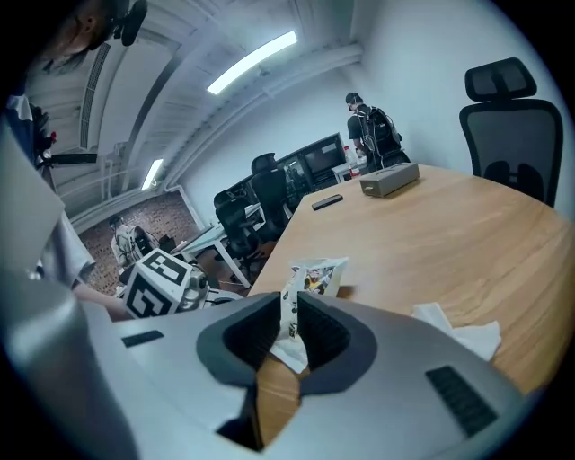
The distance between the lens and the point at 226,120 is 204.5 centimetres.
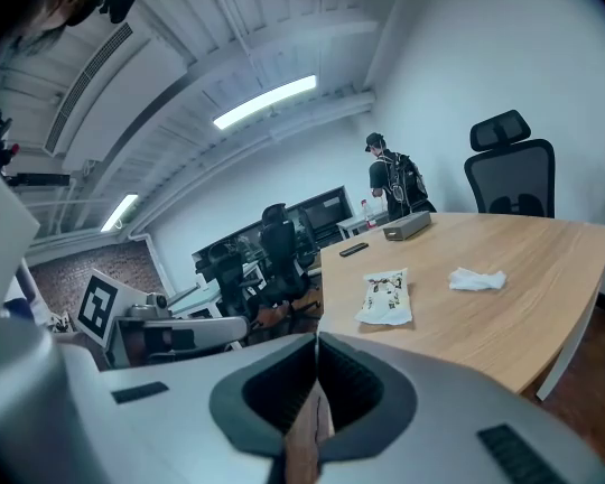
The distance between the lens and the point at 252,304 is 162.8 centimetres.
